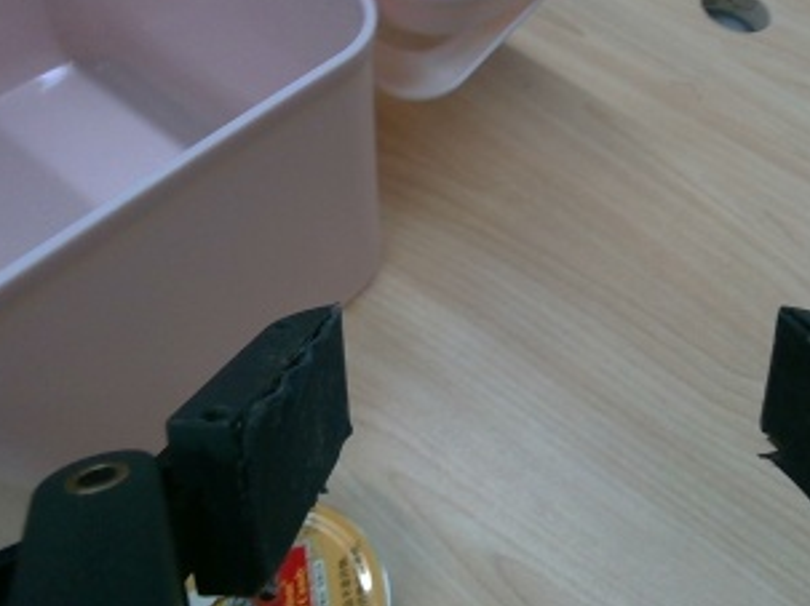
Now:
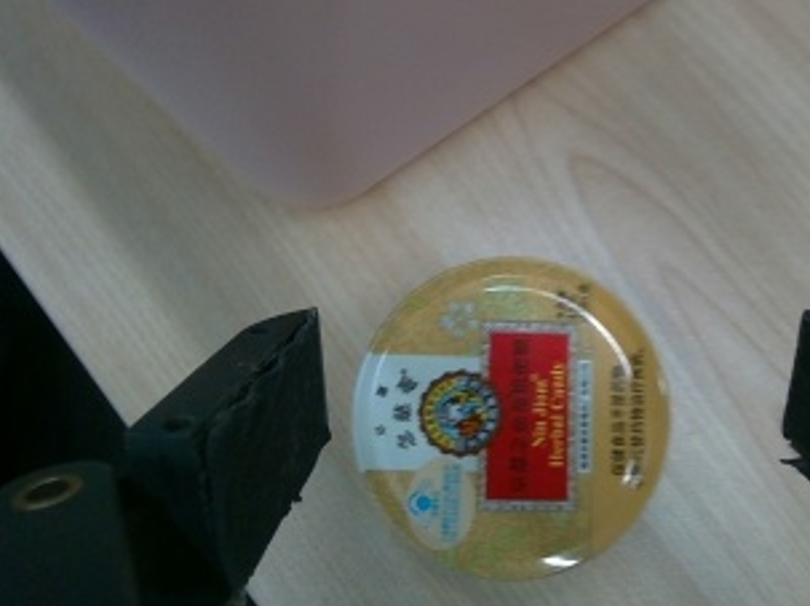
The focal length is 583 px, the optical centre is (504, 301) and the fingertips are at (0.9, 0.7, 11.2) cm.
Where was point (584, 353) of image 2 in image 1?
[317, 556]
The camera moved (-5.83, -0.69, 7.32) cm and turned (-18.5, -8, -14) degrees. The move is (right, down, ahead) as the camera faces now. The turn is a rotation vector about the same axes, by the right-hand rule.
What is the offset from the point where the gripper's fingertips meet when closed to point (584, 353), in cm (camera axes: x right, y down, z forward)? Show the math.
Same point in image 1: (317, 556)
Lens distortion: small
Corrected for the turn = (317, 556) rotated by (18.5, 8, 14) degrees = (385, 313)
Parallax in x = 385 - 584 = -199 px
Pixels from centre = 385 - 504 = -119 px
Depth = (focal length * move right - pixels from centre * move ahead) / parallax = (583 * (-5.83) - (-119) * 7.32) / (-199) = (-3398.89 - (-871.08)) / (-199) = -2527.81 / (-199) = 12.7 cm
Right of the camera = (x - centre x) * depth / focal length = (584 - 504) * 12.7 / 583 = 1.7 cm
Down from the camera = (y - centre y) * depth / focal length = (353 - 301) * 12.7 / 583 = 1.1 cm
From the fingertips = (right, down, depth) - fingertips = (1.7, 1.1, 12.7) - (0.9, 0.7, 11.2) = (0.8, 0.4, 1.5) cm
Would the fingertips close on that exact spot? maybe
